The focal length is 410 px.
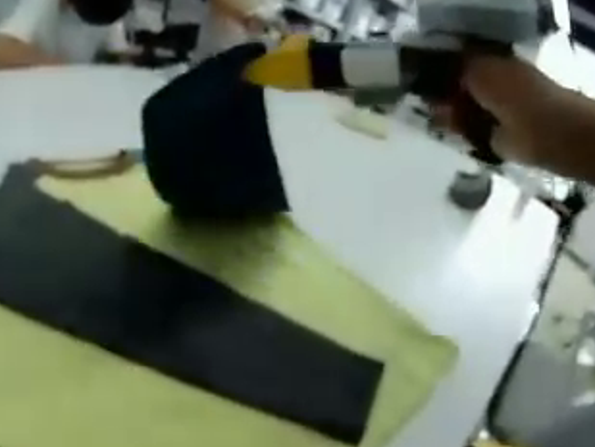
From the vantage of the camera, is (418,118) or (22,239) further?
(418,118)

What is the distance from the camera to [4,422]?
0.152m

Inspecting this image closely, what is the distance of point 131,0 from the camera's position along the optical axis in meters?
1.035

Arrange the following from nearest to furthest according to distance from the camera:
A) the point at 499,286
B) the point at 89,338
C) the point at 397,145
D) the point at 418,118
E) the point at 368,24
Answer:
1. the point at 89,338
2. the point at 499,286
3. the point at 397,145
4. the point at 418,118
5. the point at 368,24

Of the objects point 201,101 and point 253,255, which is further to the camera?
point 253,255

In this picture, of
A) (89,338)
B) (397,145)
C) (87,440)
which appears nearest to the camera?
(87,440)

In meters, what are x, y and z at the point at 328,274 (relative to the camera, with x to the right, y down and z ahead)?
(0.031, 0.050, 0.404)

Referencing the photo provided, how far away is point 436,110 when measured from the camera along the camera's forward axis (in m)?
0.250

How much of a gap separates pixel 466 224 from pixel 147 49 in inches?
85.47

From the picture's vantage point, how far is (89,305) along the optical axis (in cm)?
24.9

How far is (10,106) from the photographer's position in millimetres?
560

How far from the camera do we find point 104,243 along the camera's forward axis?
31.7 cm

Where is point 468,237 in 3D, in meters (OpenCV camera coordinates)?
(0.319, 0.019, 0.713)

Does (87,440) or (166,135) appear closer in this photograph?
(87,440)

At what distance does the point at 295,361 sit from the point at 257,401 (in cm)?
5.2

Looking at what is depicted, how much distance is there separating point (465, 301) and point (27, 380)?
0.462m

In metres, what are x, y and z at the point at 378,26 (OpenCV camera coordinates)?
(0.926, -2.104, 3.975)

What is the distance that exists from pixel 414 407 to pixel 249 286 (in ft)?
0.551

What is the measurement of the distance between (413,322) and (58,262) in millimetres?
322

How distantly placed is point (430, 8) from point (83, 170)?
0.378 meters

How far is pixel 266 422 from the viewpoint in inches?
8.83

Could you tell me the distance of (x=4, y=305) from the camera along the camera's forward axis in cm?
21.8

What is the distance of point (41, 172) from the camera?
38.1cm
